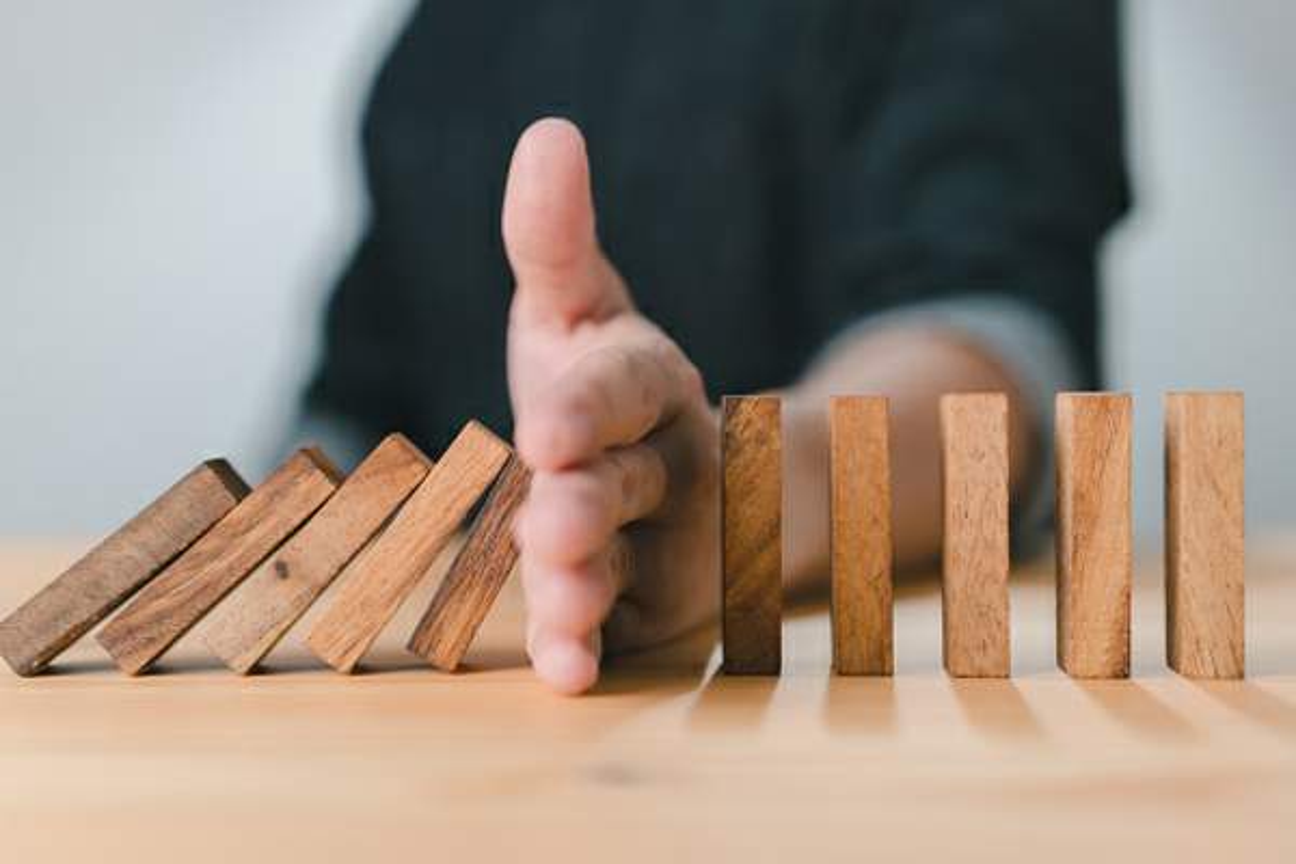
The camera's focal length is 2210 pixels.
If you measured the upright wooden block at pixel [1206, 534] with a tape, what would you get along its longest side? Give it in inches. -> 3.0in
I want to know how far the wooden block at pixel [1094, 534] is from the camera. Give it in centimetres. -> 58.6cm
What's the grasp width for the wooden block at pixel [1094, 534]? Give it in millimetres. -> 19mm
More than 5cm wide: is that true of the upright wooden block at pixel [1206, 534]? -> no
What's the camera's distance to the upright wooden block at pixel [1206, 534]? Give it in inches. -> 23.1in
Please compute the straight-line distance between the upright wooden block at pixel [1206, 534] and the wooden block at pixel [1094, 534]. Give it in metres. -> 0.030m
